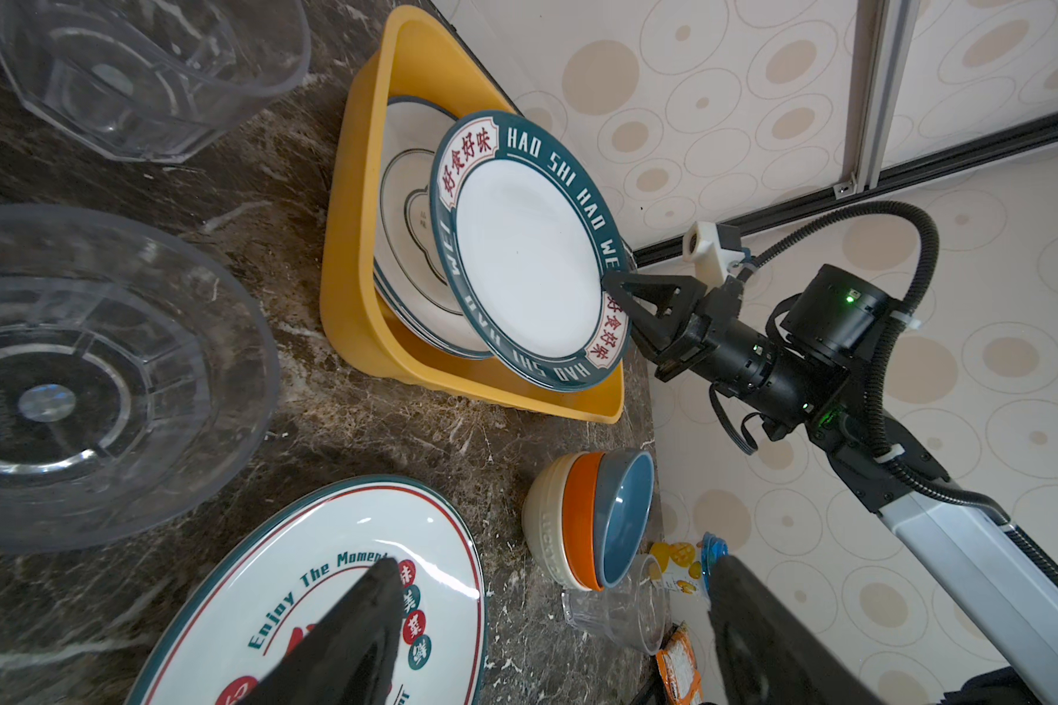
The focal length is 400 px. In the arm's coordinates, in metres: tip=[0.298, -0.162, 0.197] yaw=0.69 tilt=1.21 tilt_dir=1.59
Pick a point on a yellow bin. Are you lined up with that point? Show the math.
Yellow bin: at (420, 64)
Where the gripper would land, going straight down: (201, 547)
Gap right in the image ≈ 0.037 m
Gap up in the image ≈ 0.305 m
Image right, in the arm's axes = (cos(yaw), sin(yaw)) = (cos(0.69), sin(0.69)) = (0.771, 0.637)
Image up, in the arm's axes = (-sin(yaw), cos(yaw)) = (-0.637, 0.771)
Move = gap right * image right + gap up * image up = 0.037 * (0.771, 0.637) + 0.305 * (-0.637, 0.771) = (-0.166, 0.259) m
New position = tip + move = (0.298, -0.162) + (-0.166, 0.259) = (0.132, 0.097) m
Length of the move = sqrt((-0.166)^2 + 0.259^2) = 0.308 m
Lined up (within 0.02 m)? 0.308 >= 0.02, so no
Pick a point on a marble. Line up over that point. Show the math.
Marble: at (87, 606)
Where the gripper would land, going straight down: (201, 547)
Gap right in the image ≈ -0.032 m
Gap up in the image ≈ -0.017 m
Image right, in the arm's axes = (cos(yaw), sin(yaw)) = (cos(0.69), sin(0.69)) = (0.771, 0.637)
Image up, in the arm's axes = (-sin(yaw), cos(yaw)) = (-0.637, 0.771)
Move = gap right * image right + gap up * image up = -0.032 * (0.771, 0.637) + (-0.017) * (-0.637, 0.771) = (-0.014, -0.033) m
New position = tip + move = (0.298, -0.162) + (-0.014, -0.033) = (0.284, -0.195) m
Length of the move = sqrt((-0.014)^2 + (-0.033)^2) = 0.036 m
Lined up to begin with (within 0.02 m)? 0.036 >= 0.02, so no
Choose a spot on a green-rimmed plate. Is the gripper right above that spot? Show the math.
Green-rimmed plate: at (526, 233)
Where the gripper would land, going straight down: (201, 547)
Gap right in the image ≈ 0.125 m
Gap up in the image ≈ 0.206 m
Image right, in the arm's axes = (cos(yaw), sin(yaw)) = (cos(0.69), sin(0.69)) = (0.771, 0.637)
Image up, in the arm's axes = (-sin(yaw), cos(yaw)) = (-0.637, 0.771)
Move = gap right * image right + gap up * image up = 0.125 * (0.771, 0.637) + 0.206 * (-0.637, 0.771) = (-0.035, 0.238) m
New position = tip + move = (0.298, -0.162) + (-0.035, 0.238) = (0.263, 0.076) m
Length of the move = sqrt((-0.035)^2 + 0.238^2) = 0.241 m
Lined up (within 0.02 m)? 0.241 >= 0.02, so no
